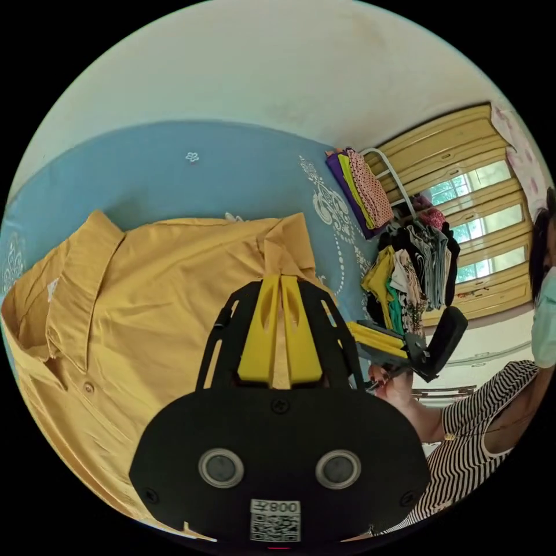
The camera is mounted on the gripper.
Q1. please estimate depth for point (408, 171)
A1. roughly 76.5 cm

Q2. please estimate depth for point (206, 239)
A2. roughly 17.8 cm

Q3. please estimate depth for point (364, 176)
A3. roughly 54.7 cm

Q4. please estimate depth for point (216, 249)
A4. roughly 18.9 cm

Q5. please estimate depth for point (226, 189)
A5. roughly 22.9 cm

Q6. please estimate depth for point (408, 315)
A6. roughly 39.4 cm

